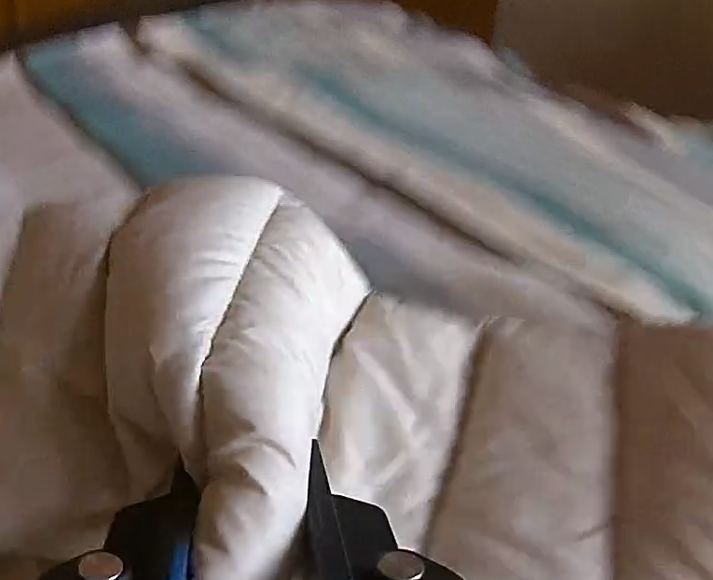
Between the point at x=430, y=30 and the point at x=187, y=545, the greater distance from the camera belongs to the point at x=430, y=30.
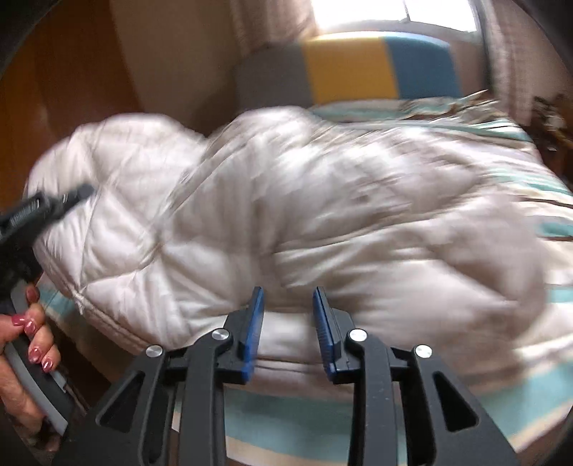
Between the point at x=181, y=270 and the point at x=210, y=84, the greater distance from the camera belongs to the point at x=210, y=84.
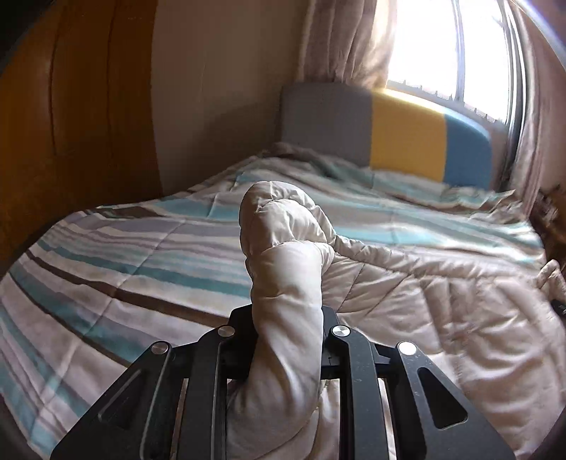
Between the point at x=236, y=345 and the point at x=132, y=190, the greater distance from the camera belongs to the point at x=132, y=190.
